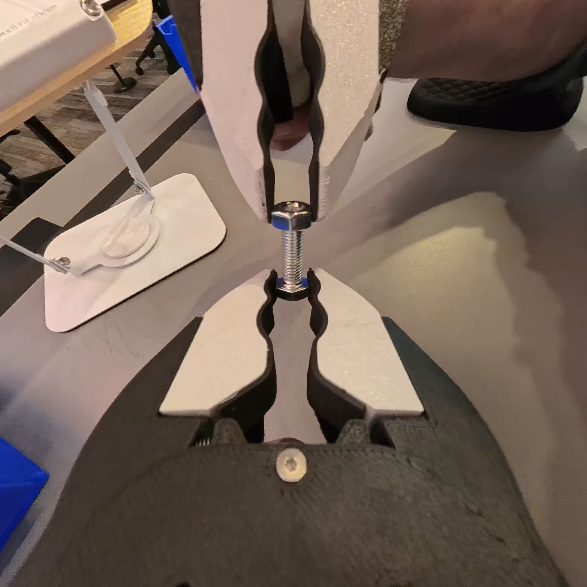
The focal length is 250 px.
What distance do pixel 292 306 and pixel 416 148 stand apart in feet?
0.844

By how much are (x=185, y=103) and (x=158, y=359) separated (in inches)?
22.75

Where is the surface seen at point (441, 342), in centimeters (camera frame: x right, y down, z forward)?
(12.0, 3.9, 19.9)

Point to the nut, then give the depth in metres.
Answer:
[291,219], 0.099 metres

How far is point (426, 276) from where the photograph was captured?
0.227 metres

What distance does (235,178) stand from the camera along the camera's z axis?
10.3 cm

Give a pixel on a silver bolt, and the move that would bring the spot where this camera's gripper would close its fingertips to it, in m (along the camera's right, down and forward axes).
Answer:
(291,254), offset (-0.001, -0.007, -0.031)

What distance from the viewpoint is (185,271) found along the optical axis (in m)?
0.281

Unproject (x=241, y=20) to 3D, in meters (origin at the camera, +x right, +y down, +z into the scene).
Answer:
(-0.019, -0.102, 0.092)

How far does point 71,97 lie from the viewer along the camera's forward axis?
2.586 m

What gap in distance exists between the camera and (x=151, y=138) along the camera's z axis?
0.434 m

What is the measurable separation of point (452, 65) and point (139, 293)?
0.375 metres

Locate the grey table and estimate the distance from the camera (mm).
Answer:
(444,317), 207 mm

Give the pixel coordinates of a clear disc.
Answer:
(127,247)

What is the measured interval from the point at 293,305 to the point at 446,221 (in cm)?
17.8

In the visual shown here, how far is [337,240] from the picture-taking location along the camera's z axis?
10.38 inches

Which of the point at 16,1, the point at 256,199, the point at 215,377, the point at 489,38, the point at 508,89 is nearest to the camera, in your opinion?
the point at 215,377

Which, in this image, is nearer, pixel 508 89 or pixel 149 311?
pixel 149 311

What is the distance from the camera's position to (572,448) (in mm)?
156

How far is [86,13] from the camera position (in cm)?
17.3

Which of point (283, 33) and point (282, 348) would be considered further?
point (282, 348)
